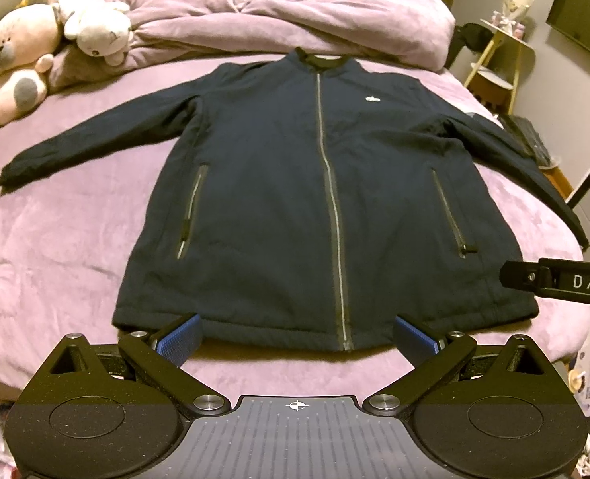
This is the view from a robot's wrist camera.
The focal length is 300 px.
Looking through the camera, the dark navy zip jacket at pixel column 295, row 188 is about 37 centimetres away.
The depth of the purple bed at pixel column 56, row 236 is 29 centimetres.
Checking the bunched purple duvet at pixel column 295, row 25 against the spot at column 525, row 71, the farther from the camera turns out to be the spot at column 525, row 71.
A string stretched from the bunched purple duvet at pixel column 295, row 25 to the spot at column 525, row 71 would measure 203 centimetres.
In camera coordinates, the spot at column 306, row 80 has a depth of 56 centimetres.
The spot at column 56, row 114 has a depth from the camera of 53 centimetres.
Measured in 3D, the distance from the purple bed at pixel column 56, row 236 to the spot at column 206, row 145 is 25 centimetres.
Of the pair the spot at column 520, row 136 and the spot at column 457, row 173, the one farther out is the spot at column 520, row 136.
